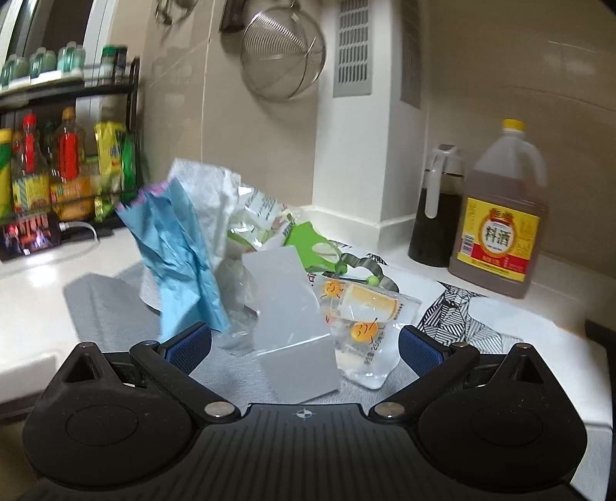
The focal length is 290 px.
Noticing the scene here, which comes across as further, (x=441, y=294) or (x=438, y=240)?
(x=438, y=240)

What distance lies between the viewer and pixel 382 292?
0.23m

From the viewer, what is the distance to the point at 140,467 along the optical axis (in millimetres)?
34

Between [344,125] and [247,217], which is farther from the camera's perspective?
[344,125]

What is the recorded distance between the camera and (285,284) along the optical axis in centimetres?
17.9

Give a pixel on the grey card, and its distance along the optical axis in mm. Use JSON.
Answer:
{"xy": [293, 324], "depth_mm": 155}

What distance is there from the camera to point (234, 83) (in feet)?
1.15

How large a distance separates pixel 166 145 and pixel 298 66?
27.1cm

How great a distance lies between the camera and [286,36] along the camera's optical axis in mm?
320

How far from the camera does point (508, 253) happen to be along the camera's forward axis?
0.33 m

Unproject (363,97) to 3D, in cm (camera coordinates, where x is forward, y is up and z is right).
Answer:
(40.3, 25.3, 9.0)

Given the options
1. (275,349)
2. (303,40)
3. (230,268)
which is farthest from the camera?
(303,40)

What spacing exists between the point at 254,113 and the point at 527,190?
1.335 feet

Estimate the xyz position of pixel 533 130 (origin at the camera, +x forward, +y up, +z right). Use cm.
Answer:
(32.9, 20.7, 37.3)

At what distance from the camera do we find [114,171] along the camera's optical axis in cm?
48.5

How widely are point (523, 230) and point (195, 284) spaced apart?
39.1cm

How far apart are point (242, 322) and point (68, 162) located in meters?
0.52

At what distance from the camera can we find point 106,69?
1.440 ft
